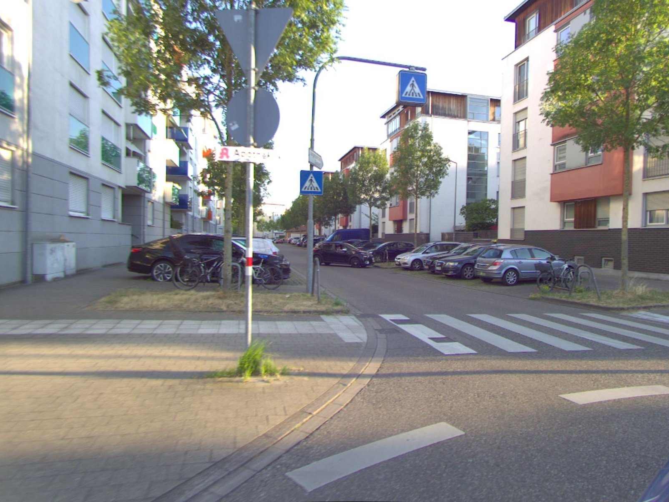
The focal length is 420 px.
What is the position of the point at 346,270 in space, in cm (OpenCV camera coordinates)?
(63, 96, 2139)

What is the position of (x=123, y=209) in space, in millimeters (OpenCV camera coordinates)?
(-11179, -2139, 22687)

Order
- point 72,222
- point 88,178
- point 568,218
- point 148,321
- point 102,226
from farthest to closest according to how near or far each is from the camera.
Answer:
point 568,218
point 102,226
point 88,178
point 72,222
point 148,321

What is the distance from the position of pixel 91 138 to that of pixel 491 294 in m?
15.0

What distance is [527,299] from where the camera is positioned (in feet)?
37.7

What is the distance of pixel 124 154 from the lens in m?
19.7

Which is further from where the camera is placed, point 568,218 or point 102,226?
point 568,218

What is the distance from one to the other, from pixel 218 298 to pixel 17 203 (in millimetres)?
6137

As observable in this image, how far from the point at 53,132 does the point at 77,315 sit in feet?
27.1

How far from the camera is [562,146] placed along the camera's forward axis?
2015 centimetres

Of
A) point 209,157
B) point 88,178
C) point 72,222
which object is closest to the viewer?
point 72,222

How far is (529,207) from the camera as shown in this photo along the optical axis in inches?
905

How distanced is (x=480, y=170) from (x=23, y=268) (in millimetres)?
36525

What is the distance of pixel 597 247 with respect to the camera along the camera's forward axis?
18.4m

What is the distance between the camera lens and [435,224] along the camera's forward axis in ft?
126

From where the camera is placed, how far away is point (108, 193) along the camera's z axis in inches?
706

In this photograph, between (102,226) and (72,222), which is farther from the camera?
(102,226)

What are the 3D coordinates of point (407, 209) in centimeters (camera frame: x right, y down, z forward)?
(724, -393, 4088)

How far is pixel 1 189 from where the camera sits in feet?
33.6

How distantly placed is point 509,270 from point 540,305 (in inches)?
189

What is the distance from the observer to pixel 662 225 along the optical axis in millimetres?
15333

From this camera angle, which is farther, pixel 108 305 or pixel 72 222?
pixel 72 222

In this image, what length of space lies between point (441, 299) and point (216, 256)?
19.3ft
